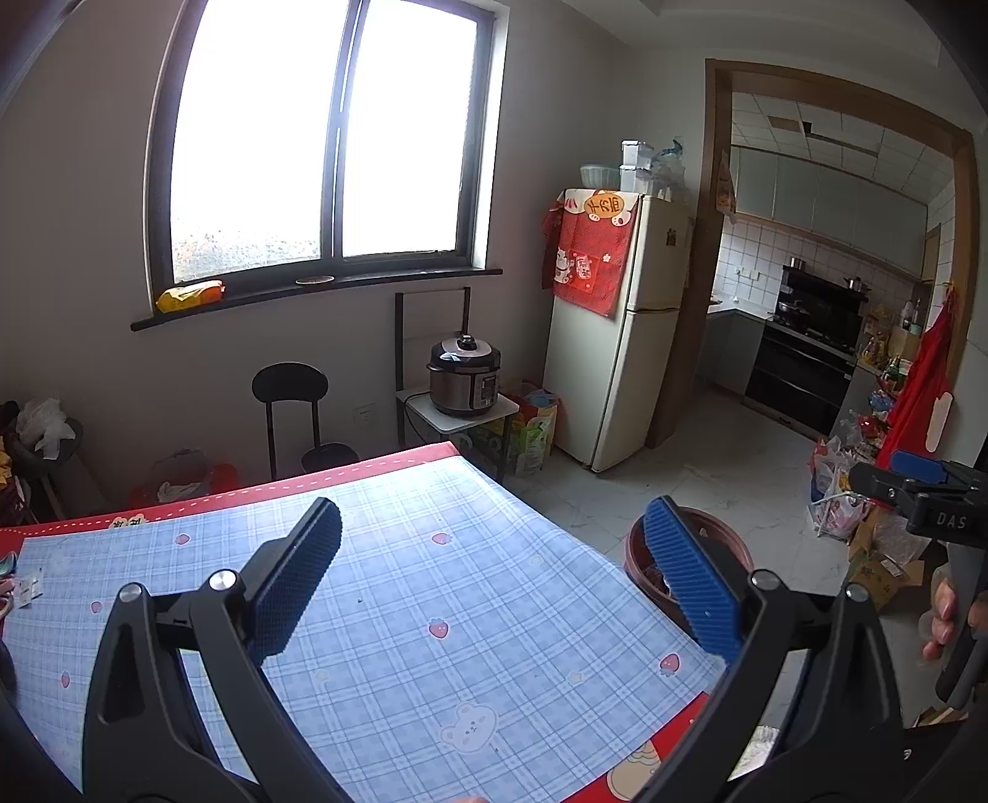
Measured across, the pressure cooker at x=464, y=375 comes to 25.7cm.
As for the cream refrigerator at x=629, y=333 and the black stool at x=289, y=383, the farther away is the cream refrigerator.
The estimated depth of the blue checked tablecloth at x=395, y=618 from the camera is 41.4cm.
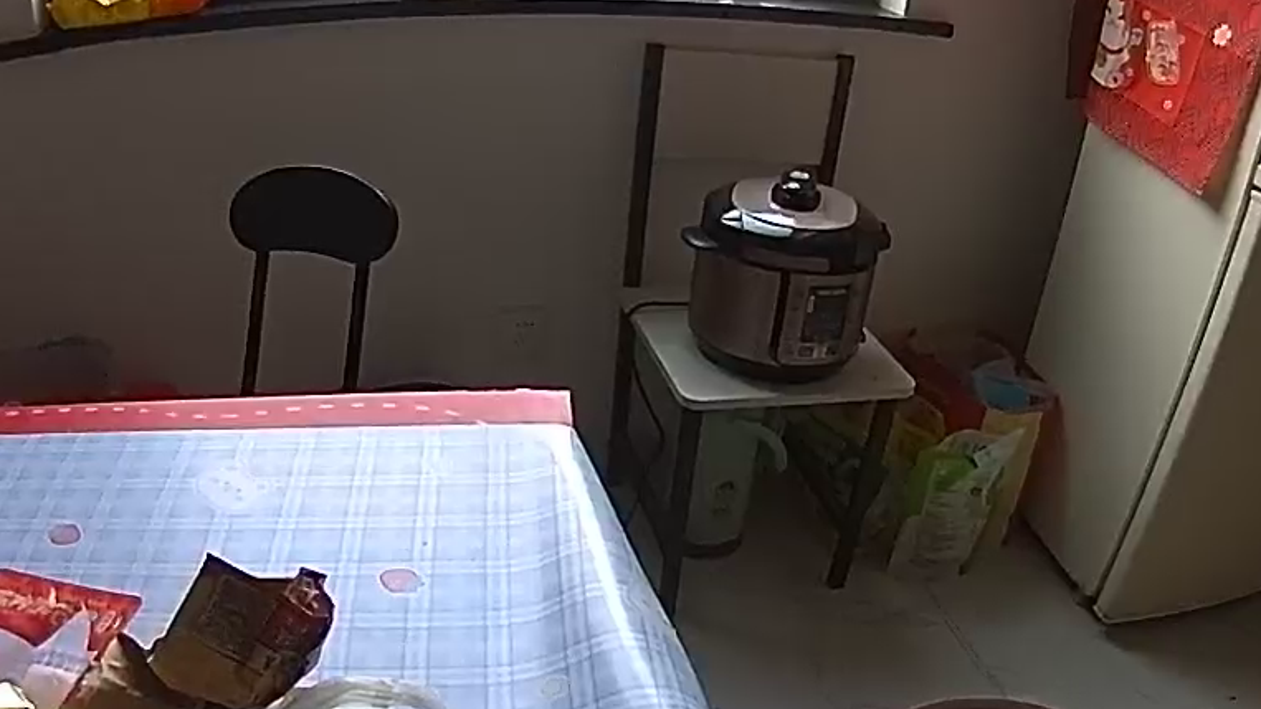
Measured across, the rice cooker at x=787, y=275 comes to 27.2cm.
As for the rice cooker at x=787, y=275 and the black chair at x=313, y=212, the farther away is the rice cooker.
